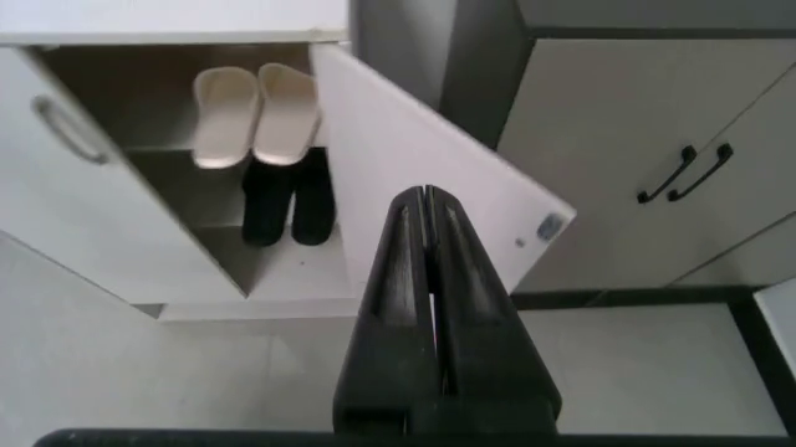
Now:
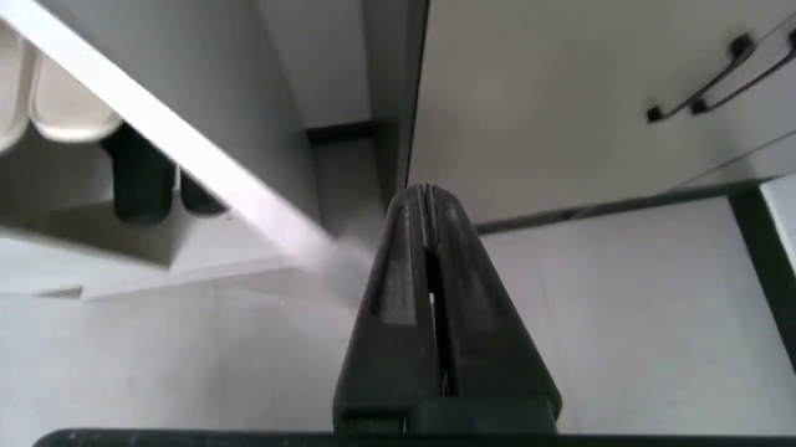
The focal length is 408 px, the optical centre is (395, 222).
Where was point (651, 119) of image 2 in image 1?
[640, 201]
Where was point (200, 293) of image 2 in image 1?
[258, 330]
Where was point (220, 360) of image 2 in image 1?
[264, 394]
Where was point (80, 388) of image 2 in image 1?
[137, 401]
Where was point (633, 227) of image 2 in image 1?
[644, 321]
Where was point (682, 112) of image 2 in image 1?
[661, 196]
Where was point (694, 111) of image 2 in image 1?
[670, 198]
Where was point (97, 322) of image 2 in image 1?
[166, 344]
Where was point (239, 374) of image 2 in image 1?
[279, 409]
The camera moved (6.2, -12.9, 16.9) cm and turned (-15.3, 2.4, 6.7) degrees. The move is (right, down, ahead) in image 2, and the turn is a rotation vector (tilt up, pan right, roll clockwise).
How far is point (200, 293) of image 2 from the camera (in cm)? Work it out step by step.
Match in image 1: (258, 330)
Lens distortion: small
With the camera's turn undone = (258, 330) rotated by (15.3, -2.4, -6.7) degrees = (251, 235)
Disparity in y = 235 - 293 = -58 px
Pixels from centre = 235 - 222 = 13 px
Depth = (focal length × move down - pixels from centre × move ahead) / disparity = (408 × (-12.9) - 13 × 16.9) / (-58) = (-5263.2 - 219.7) / (-58) = -5482.9 / (-58) = 94.5 cm
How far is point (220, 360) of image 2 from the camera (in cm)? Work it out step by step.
Match in image 1: (264, 394)
Lens distortion: small
With the camera's turn undone = (264, 394) rotated by (15.3, -2.4, -6.7) degrees = (269, 291)
Disparity in y = 291 - 360 = -69 px
Pixels from centre = 291 - 222 = 69 px
Depth = (focal length × move down - pixels from centre × move ahead) / disparity = (408 × (-12.9) - 69 × 16.9) / (-69) = (-5263.2 - 1166.1) / (-69) = -6429.3 / (-69) = 93.2 cm
